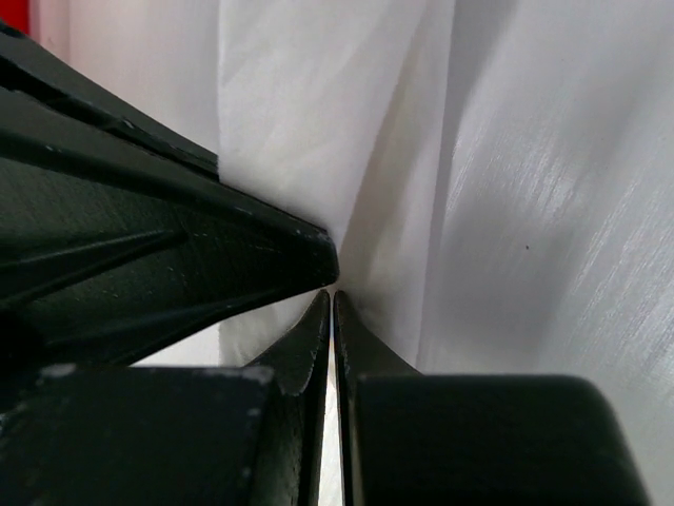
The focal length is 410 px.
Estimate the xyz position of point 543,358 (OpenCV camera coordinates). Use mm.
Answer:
(60, 31, 119)

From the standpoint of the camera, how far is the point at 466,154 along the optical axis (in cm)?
12.2

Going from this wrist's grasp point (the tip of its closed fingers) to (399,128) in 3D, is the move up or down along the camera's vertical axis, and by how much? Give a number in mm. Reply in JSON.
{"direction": "up", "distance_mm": 57}

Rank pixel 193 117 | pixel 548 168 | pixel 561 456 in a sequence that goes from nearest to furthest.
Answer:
pixel 561 456 → pixel 548 168 → pixel 193 117

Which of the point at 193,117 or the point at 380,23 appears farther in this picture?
the point at 193,117

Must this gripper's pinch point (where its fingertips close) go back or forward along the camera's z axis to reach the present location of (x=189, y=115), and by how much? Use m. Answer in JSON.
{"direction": "forward", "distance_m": 0.038}

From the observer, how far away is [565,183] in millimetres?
109

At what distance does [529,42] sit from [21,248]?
0.415 feet

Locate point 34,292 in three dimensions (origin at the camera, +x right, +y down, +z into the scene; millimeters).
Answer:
(-54, 7, 73)

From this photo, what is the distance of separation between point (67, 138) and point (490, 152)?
4.04 inches

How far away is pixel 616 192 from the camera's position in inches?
4.06

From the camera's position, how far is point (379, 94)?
12.8cm

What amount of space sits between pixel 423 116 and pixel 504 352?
76 mm

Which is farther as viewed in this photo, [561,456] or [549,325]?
[549,325]

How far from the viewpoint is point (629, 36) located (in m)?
0.097

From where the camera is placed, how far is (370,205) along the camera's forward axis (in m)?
0.137

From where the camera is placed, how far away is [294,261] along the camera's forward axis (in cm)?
9.1

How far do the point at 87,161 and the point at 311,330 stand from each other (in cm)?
6.3

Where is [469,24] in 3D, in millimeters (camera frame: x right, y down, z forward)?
(37, -65, 116)

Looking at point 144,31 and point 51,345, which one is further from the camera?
point 144,31

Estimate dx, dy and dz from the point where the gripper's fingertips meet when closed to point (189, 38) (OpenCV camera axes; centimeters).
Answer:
(-6.3, -11.2, 3.0)

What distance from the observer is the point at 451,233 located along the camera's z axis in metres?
0.128

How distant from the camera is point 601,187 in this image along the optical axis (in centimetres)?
10.5

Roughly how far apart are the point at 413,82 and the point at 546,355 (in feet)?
0.295

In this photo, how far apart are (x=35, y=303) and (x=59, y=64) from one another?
0.158ft

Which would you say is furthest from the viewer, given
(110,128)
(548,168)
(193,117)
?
(193,117)

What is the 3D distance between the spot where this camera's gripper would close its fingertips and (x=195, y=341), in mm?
96
